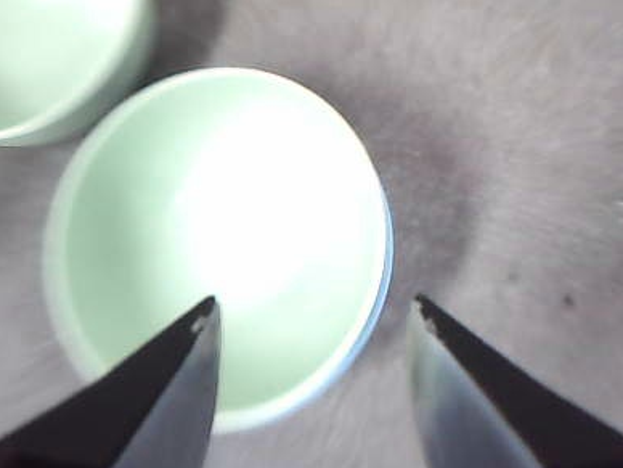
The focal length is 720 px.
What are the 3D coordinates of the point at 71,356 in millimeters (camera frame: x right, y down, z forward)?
(-115, 58, 355)

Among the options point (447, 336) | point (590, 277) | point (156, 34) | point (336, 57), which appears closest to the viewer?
point (447, 336)

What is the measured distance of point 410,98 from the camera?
0.343 m

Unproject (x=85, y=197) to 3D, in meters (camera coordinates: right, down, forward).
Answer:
(-0.096, -0.016, 0.308)

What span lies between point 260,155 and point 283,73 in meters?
0.055

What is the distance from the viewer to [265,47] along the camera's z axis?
0.367 meters

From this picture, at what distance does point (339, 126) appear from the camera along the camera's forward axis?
28.5 centimetres

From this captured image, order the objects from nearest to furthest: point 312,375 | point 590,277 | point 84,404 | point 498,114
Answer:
point 84,404 < point 312,375 < point 590,277 < point 498,114

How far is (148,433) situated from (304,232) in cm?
25.3

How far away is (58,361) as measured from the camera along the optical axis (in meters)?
0.356

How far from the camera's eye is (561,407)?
0.094 m

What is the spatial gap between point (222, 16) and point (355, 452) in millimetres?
226

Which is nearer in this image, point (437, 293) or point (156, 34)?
point (437, 293)

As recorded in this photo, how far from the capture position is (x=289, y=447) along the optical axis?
0.323m

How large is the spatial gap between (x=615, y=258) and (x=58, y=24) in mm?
305

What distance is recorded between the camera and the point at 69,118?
1.081 ft

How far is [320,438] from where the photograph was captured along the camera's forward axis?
0.321 m

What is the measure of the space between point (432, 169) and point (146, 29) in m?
0.152

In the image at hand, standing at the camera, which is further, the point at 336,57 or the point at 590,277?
the point at 336,57

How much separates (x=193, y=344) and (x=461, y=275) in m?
0.226

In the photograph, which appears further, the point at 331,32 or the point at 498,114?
the point at 331,32

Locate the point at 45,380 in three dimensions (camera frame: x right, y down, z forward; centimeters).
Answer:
(-12.7, 6.9, 35.5)

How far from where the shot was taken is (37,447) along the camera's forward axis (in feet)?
0.268
